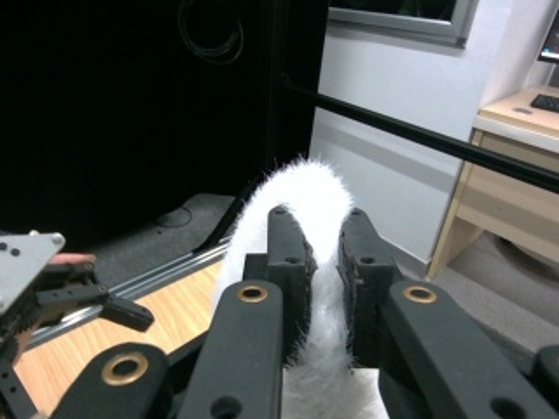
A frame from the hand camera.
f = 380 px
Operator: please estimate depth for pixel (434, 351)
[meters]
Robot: 0.055
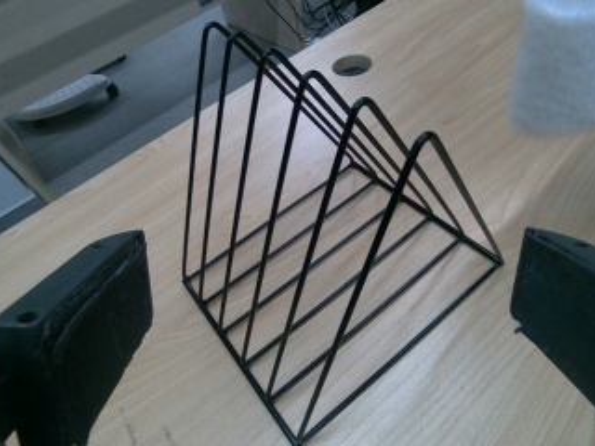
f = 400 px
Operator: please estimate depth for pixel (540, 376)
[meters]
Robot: 0.245
